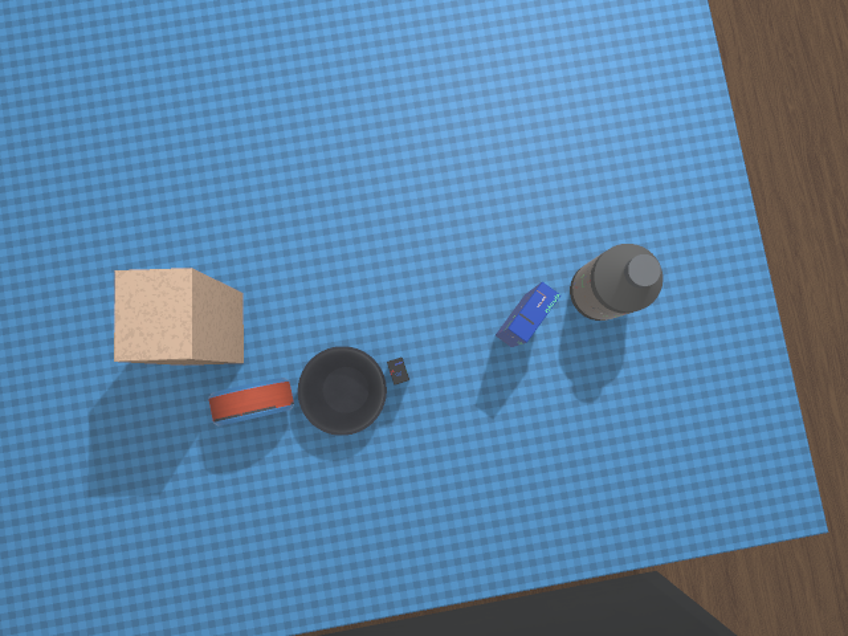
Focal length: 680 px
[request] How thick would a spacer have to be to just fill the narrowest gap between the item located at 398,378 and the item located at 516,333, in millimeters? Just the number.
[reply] 108
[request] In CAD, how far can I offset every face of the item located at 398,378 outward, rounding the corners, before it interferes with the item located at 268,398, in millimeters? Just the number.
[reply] 107
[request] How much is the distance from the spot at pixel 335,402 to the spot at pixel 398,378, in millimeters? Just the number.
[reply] 98
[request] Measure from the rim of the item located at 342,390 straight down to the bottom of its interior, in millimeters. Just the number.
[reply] 38
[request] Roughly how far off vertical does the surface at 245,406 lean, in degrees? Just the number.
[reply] 86
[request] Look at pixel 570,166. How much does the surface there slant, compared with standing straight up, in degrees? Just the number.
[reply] 90
